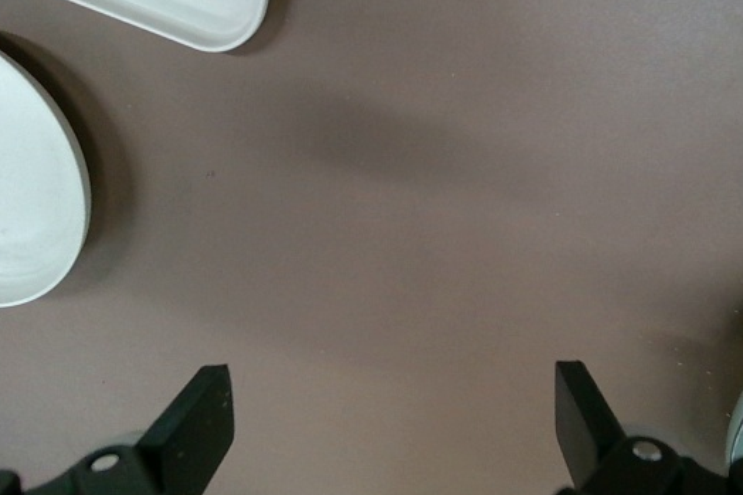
Prompt: Compute the distance from the fingertips to the plate at pixel column 31, row 180. [centimeters]
Response: 33.7

